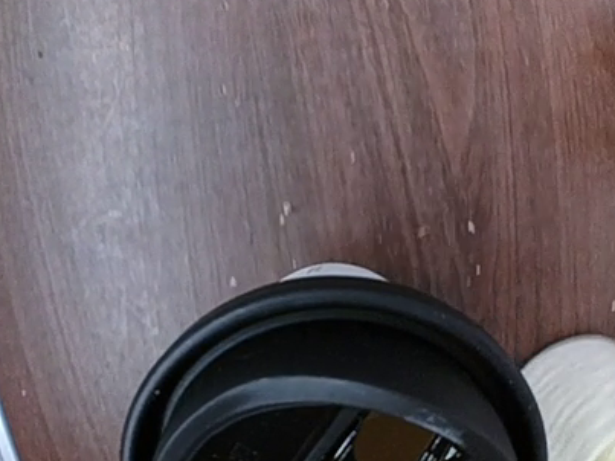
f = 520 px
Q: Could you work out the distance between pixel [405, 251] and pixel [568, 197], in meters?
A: around 0.091 m
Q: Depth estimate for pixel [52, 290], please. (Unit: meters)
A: around 0.251 m
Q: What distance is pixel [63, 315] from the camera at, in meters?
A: around 0.252 m
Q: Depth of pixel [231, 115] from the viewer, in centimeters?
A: around 24.1 cm
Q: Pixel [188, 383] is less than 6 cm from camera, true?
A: no
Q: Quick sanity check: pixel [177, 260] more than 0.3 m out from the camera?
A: no
